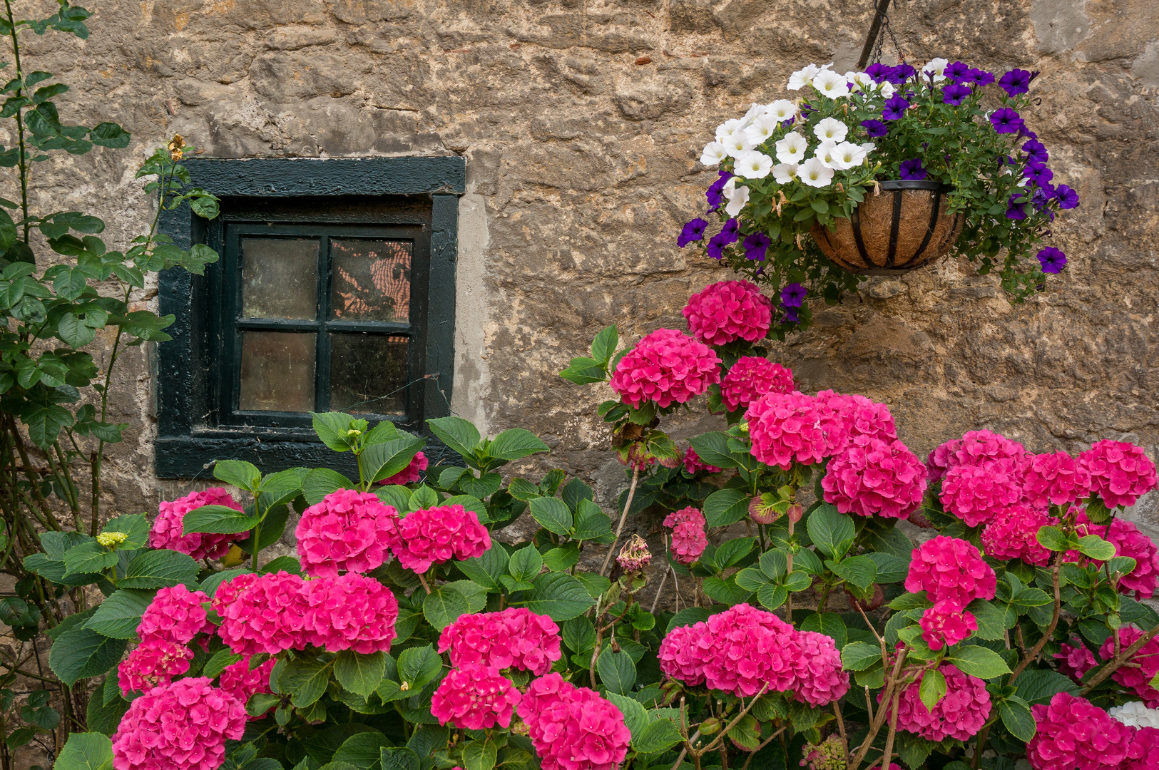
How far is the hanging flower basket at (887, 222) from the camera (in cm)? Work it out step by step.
Endpoints: (811, 228), (962, 228)
Real size ≈ 34.1 cm
Size in pixels = 962 - 811 = 151 px
Focal length ≈ 740 px
Distance = focal length · real size / size in pixels = 740 · 34.1 / 151 = 167.1 cm
